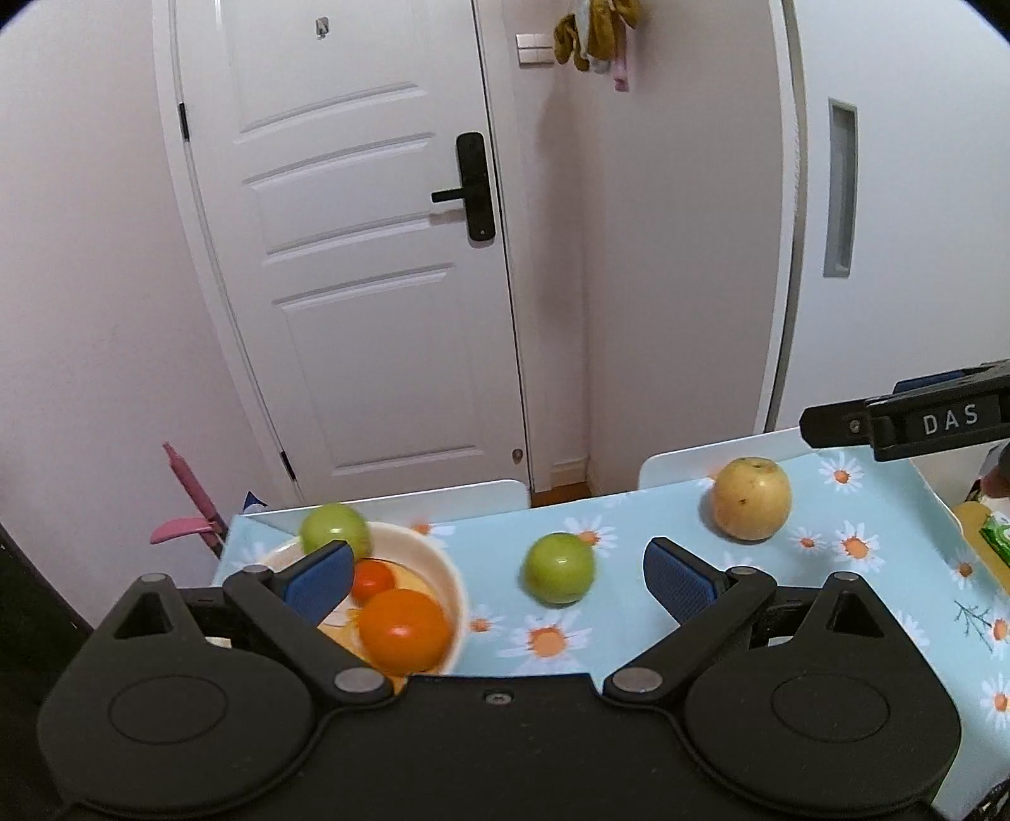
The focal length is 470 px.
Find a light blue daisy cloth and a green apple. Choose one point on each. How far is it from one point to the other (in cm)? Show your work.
Light blue daisy cloth: at (868, 517), depth: about 34.7 cm
Green apple: at (559, 568), depth: about 31.6 cm
Difference across the image: about 31.5 cm
Depth difference = 34.7 - 31.6 = 3.1 cm
Straight-line distance = sqrt(difference across the image^2 + depth difference^2) = sqrt(31.5^2 + 3.1^2) = 31.7 cm
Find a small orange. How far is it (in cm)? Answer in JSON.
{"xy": [404, 631], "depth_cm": 27.5}
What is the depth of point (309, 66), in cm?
79.6
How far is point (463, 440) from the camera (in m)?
1.435
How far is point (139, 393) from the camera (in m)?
0.781
